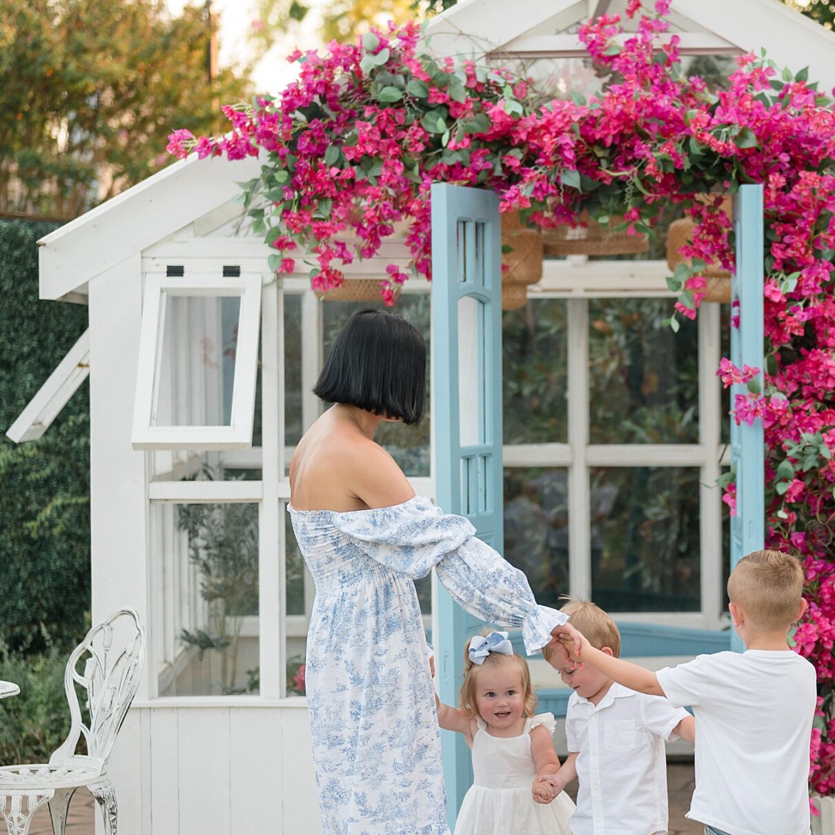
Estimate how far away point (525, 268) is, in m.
6.715
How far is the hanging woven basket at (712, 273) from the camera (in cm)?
664.5
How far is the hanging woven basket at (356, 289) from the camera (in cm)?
673.0
